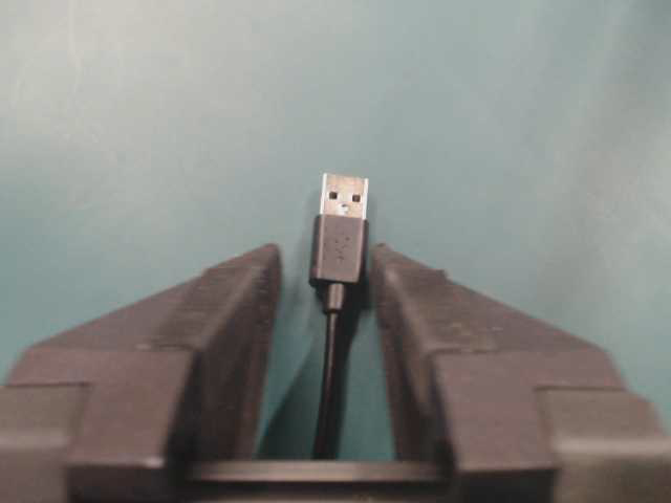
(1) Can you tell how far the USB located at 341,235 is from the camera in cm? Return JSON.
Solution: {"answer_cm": 15.8}
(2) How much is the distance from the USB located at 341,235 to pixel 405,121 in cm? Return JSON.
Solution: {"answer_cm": 3.0}
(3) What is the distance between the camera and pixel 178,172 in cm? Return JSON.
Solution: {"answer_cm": 14.5}
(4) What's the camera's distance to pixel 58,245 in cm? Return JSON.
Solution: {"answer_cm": 13.8}
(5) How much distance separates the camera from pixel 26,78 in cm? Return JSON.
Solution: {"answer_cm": 14.7}
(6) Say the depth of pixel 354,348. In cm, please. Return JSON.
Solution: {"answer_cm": 15.1}
